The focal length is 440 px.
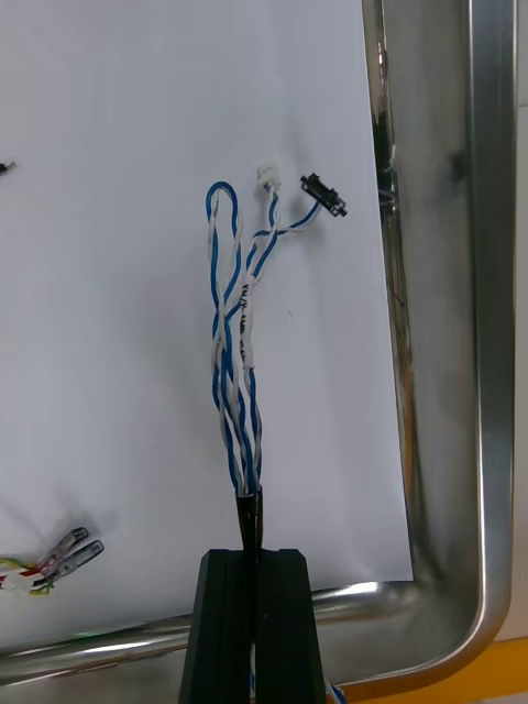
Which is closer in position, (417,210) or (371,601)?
(417,210)

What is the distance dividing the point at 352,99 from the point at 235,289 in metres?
0.06

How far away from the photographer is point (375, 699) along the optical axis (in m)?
0.16

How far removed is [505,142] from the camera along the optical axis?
101mm

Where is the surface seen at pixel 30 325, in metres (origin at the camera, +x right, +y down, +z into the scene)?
(-0.070, -0.008, 0.135)

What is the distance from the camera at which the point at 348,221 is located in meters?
0.13

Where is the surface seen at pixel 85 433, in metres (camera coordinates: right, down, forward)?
(-0.058, 0.028, 0.149)

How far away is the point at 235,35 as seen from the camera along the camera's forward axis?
11.5 cm

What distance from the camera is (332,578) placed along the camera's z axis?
0.572 ft

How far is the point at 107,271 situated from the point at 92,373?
34mm

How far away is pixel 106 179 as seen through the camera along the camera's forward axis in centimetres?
12.4

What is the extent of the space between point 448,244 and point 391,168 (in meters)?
0.03

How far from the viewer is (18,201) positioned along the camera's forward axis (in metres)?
0.12

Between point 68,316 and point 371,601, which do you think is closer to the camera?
point 68,316

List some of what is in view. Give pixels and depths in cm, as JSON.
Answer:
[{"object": "metal tray", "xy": [490, 330], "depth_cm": 11.6}]

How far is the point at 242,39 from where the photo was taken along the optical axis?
0.12 meters

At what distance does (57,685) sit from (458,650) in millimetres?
151

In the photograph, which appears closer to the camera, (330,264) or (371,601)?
(330,264)
